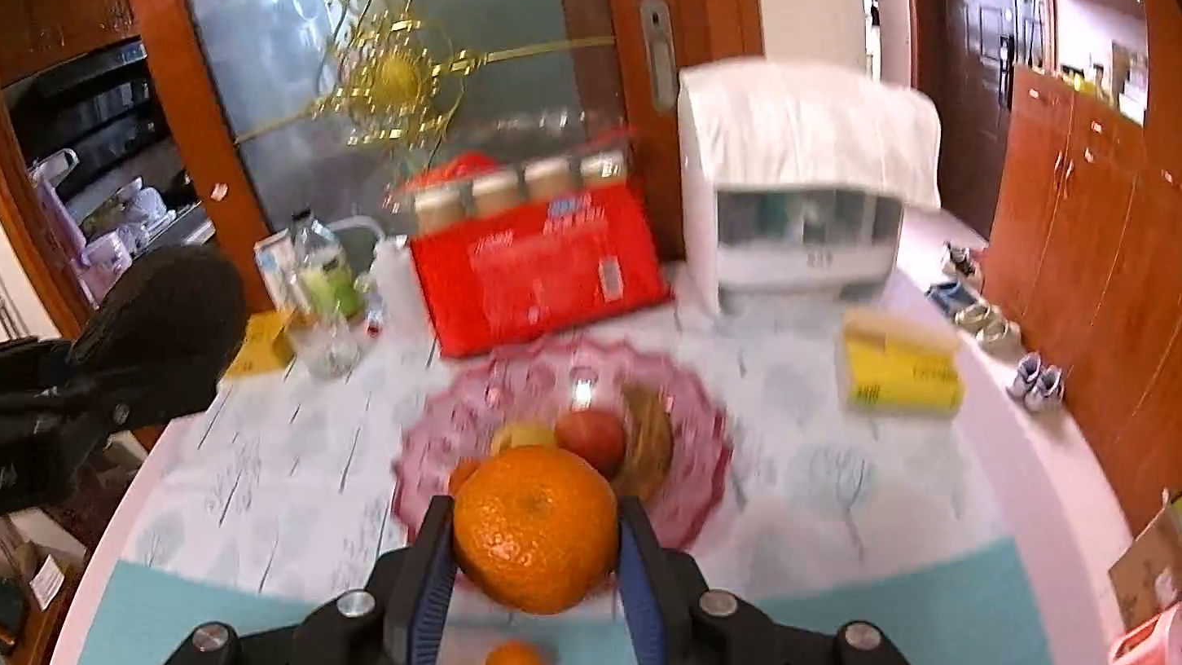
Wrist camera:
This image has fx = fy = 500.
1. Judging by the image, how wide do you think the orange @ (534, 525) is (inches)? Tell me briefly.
The estimated width of the orange @ (534, 525) is 1.4 inches.
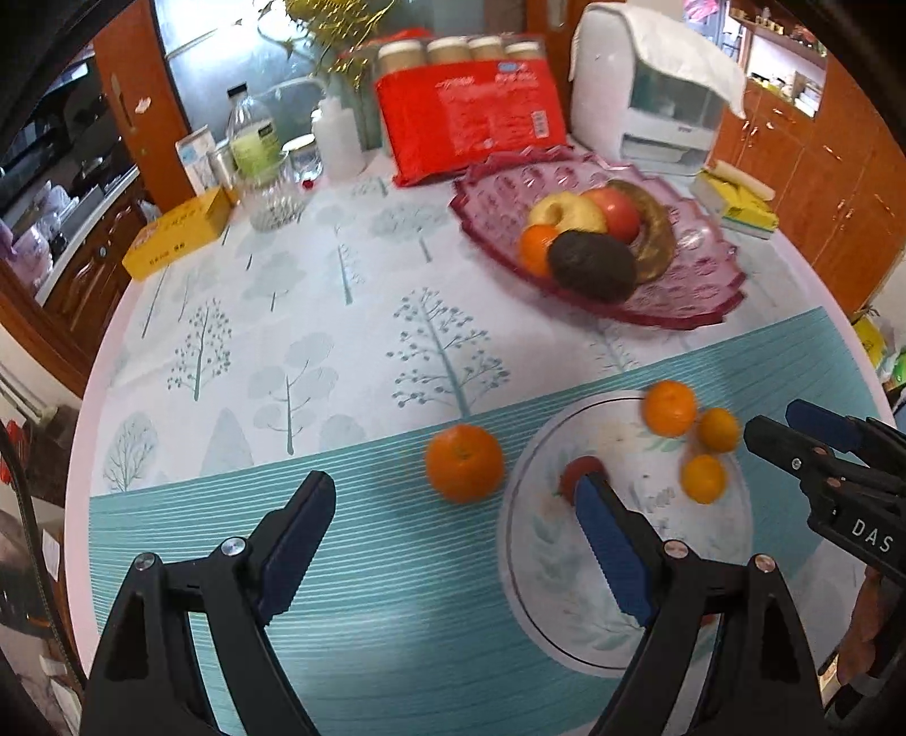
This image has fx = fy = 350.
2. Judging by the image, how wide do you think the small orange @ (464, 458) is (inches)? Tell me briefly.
The estimated width of the small orange @ (464, 458) is 1.7 inches.
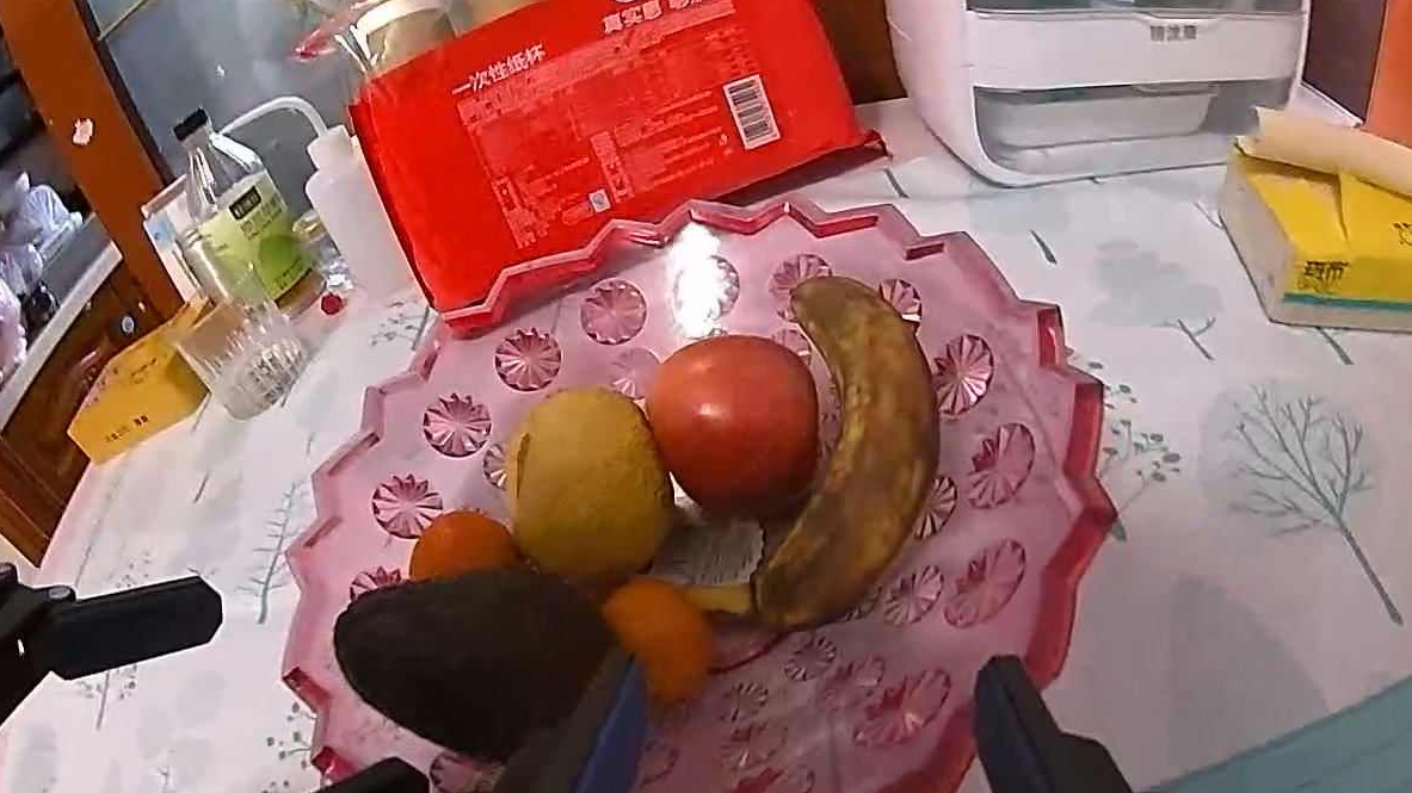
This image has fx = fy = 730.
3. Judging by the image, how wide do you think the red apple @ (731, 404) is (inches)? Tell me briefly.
The estimated width of the red apple @ (731, 404) is 2.2 inches.
